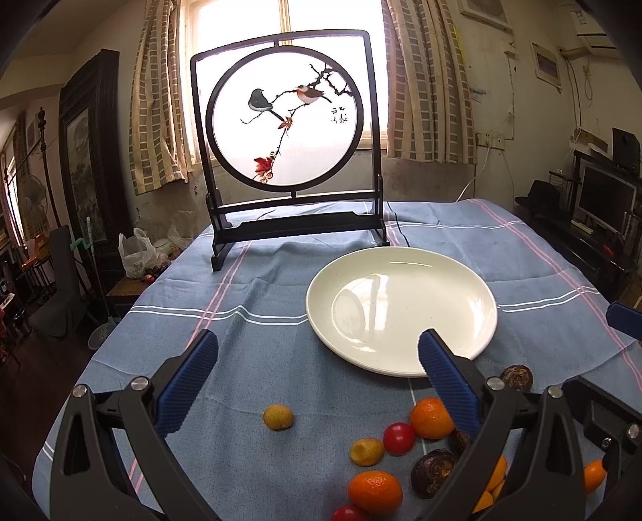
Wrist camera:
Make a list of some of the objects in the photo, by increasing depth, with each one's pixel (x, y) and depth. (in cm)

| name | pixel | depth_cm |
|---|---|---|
| yellow round fruit | [366, 452] | 15.1 |
| red cherry tomato | [399, 439] | 15.6 |
| yellow round fruit | [277, 417] | 18.8 |
| white oval plate | [372, 307] | 32.8 |
| round bird decorative screen | [281, 118] | 39.8 |
| white plastic bag | [137, 253] | 96.9 |
| white plastic bag | [181, 231] | 123.7 |

